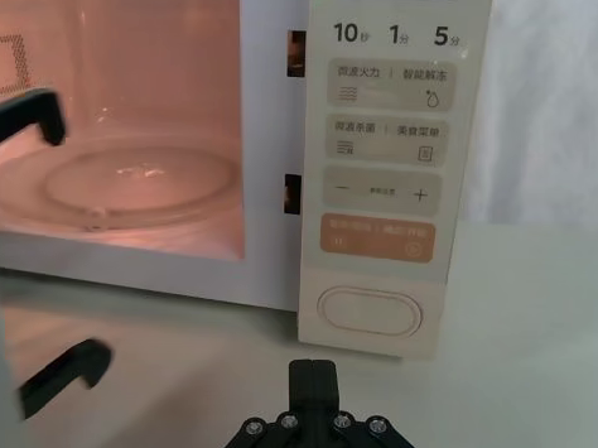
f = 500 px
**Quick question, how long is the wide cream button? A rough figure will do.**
6 centimetres.

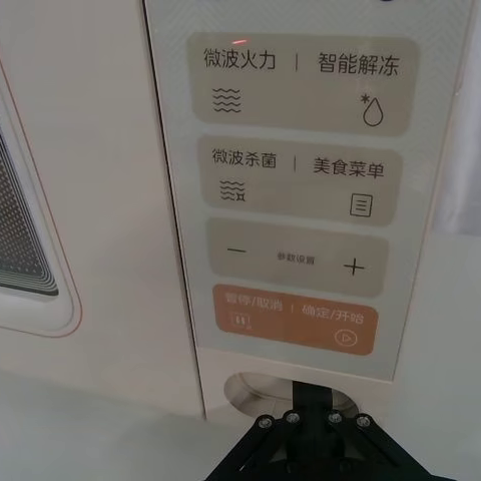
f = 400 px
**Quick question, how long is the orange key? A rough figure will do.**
6 centimetres.

